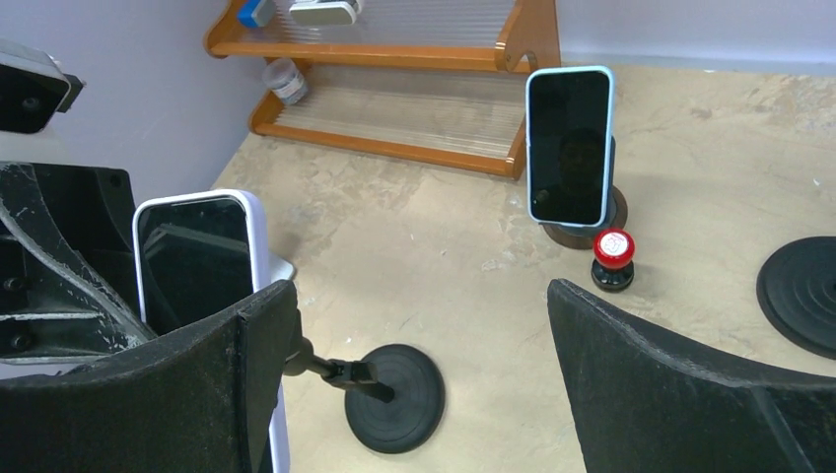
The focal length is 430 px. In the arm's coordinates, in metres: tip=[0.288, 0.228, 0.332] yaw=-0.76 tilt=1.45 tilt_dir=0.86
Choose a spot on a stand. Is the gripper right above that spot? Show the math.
Stand: at (392, 383)
Going straight down, the gripper lands at: (540, 421)
Gap right in the picture ≈ -0.147 m
Gap up in the picture ≈ 0.043 m
Picture right, in the arm's axes = (cos(yaw), sin(yaw)) = (cos(-0.76), sin(-0.76)) = (0.725, -0.689)
Picture up, in the arm's axes = (-sin(yaw), cos(yaw)) = (0.689, 0.725)
Move = gap right * picture right + gap up * picture up = -0.147 * (0.725, -0.689) + 0.043 * (0.689, 0.725) = (-0.077, 0.132) m
Goal = tip + move = (0.288, 0.228) + (-0.077, 0.132) = (0.211, 0.360) m
Length of the move = sqrt((-0.077)^2 + 0.132^2) = 0.153 m
Lined up (within 0.02 m)? 0.153 >= 0.02, so no
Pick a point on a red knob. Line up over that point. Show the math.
Red knob: at (613, 246)
Going straight down, the gripper lands at: (540, 421)
Gap right in the picture ≈ 0.093 m
Gap up in the picture ≈ 0.131 m
Picture right, in the arm's axes = (cos(yaw), sin(yaw)) = (cos(-0.76), sin(-0.76)) = (0.725, -0.689)
Picture up, in the arm's axes = (-sin(yaw), cos(yaw)) = (0.689, 0.725)
Move = gap right * picture right + gap up * picture up = 0.093 * (0.725, -0.689) + 0.131 * (0.689, 0.725) = (0.158, 0.031) m
Goal = tip + move = (0.288, 0.228) + (0.158, 0.031) = (0.446, 0.259) m
Length of the move = sqrt(0.158^2 + 0.031^2) = 0.161 m
Already lined up (within 0.02 m)? 0.161 >= 0.02, so no
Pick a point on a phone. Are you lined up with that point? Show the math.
Phone: at (570, 93)
Going straight down, the gripper lands at: (540, 421)
Gap right in the picture ≈ 0.080 m
Gap up in the picture ≈ 0.242 m
Picture right, in the arm's axes = (cos(yaw), sin(yaw)) = (cos(-0.76), sin(-0.76)) = (0.725, -0.689)
Picture up, in the arm's axes = (-sin(yaw), cos(yaw)) = (0.689, 0.725)
Move = gap right * picture right + gap up * picture up = 0.080 * (0.725, -0.689) + 0.242 * (0.689, 0.725) = (0.225, 0.120) m
Goal = tip + move = (0.288, 0.228) + (0.225, 0.120) = (0.513, 0.348) m
Length of the move = sqrt(0.225^2 + 0.120^2) = 0.255 m
Lined up (within 0.02 m)? 0.255 >= 0.02, so no
